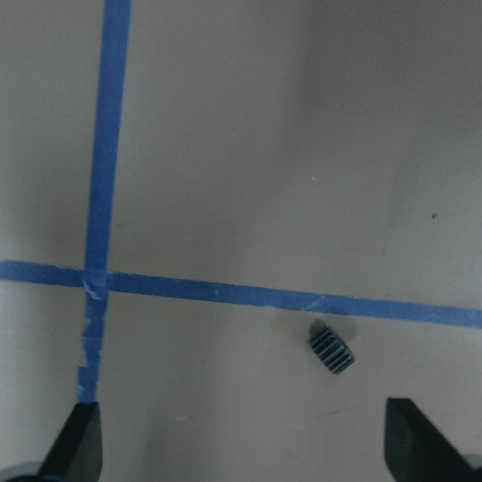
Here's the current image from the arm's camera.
Q: How far left/right must the TCP travel to sit in line with the small toothed metal gear (cm)?
A: right 4.9
Q: Tool tip moves 10 cm along its heading. Still short of the small toothed metal gear afterwards?
A: no
